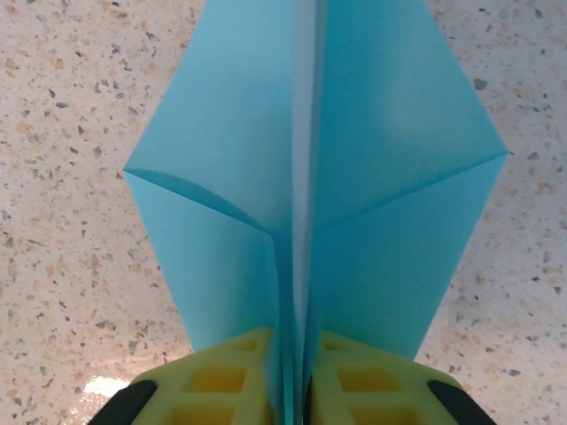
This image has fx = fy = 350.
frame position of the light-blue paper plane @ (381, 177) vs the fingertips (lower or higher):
higher
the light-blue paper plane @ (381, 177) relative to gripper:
0.026 m right, 0.038 m up, 0.026 m forward
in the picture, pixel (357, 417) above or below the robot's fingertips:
below
